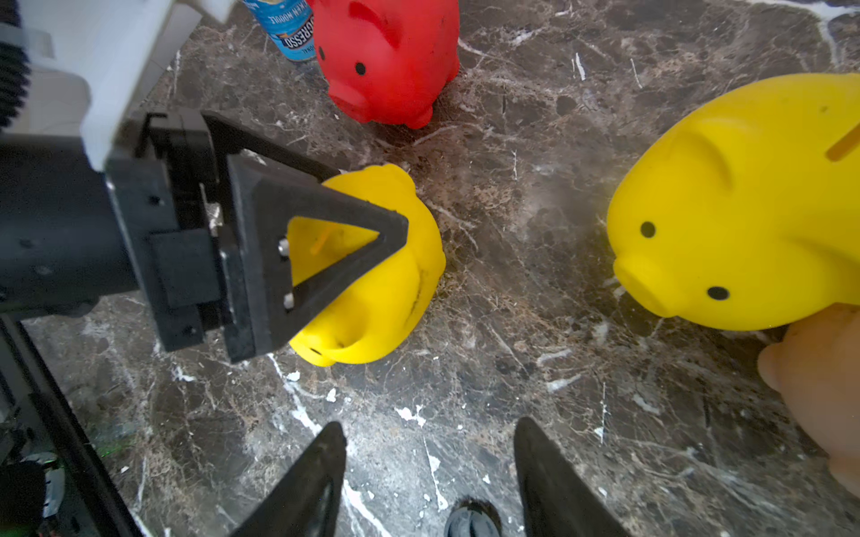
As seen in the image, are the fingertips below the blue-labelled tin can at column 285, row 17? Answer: yes
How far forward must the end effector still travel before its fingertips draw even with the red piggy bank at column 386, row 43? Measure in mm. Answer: 171 millimeters
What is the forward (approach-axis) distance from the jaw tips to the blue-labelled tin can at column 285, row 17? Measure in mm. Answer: 297 millimeters
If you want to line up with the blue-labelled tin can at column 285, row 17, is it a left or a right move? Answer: left
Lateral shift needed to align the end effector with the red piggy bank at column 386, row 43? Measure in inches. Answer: left by 1.1 inches
